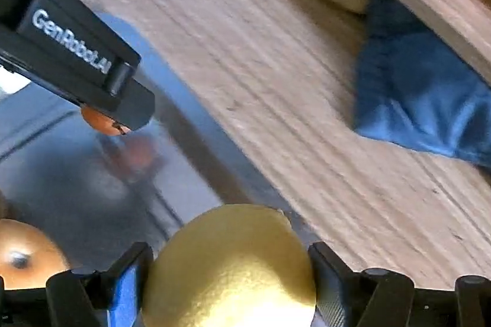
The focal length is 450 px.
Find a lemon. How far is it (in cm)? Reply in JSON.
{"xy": [230, 295], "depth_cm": 11.2}
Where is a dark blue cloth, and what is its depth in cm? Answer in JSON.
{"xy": [420, 98], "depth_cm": 22.7}
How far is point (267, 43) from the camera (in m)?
0.27
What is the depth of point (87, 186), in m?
0.22
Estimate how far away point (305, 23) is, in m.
0.28
